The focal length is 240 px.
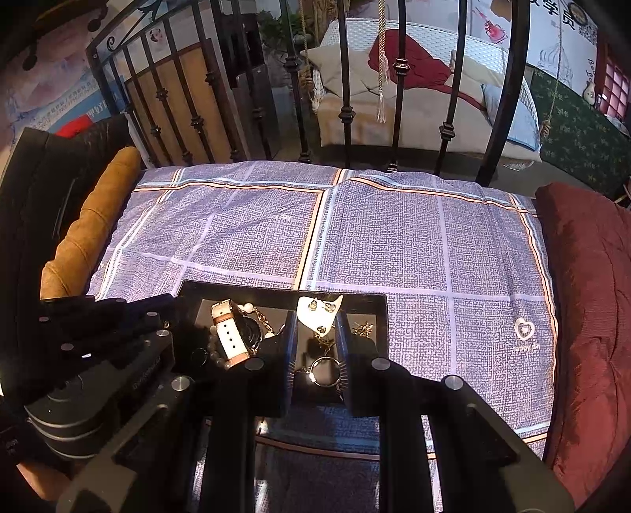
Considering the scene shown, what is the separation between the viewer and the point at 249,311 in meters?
0.236

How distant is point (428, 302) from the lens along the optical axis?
0.224 metres

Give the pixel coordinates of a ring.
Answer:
(323, 370)

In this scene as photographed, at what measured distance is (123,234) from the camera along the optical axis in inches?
13.08

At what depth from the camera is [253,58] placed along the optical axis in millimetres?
862

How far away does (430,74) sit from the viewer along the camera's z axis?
89.0 cm

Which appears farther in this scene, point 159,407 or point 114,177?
point 114,177

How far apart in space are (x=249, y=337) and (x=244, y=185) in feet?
0.804

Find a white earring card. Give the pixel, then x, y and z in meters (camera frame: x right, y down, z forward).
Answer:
[319,315], at (0.003, 0.034, 0.132)

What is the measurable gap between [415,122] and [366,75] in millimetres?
436

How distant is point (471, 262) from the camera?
244 mm

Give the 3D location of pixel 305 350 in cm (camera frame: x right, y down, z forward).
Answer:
(-0.9, 8.9, 21.3)

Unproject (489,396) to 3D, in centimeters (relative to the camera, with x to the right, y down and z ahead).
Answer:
(16.7, 13.5, 15.6)

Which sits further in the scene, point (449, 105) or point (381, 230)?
point (449, 105)

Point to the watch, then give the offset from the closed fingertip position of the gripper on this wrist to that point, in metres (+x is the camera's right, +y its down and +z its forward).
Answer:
(231, 335), offset (-0.064, 0.025, 0.041)

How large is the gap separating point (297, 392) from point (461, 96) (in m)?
1.344

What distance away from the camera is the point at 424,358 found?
0.192 metres

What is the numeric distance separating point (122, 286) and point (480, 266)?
469 mm

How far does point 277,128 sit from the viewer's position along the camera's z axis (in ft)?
4.042

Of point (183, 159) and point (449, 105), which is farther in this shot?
point (183, 159)
